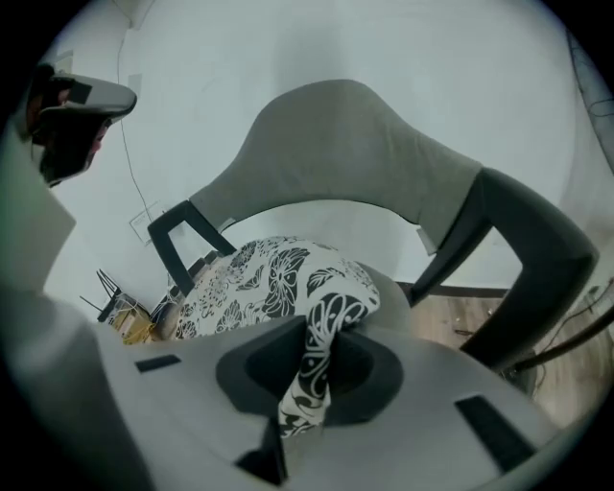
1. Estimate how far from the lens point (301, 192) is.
around 32.7 centimetres
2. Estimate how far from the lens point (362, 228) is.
around 50.5 centimetres
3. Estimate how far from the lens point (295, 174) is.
around 30.2 centimetres
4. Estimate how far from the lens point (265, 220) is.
around 65.4 centimetres
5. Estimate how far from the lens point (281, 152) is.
around 28.1 centimetres
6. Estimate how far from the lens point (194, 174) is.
around 65.6 centimetres
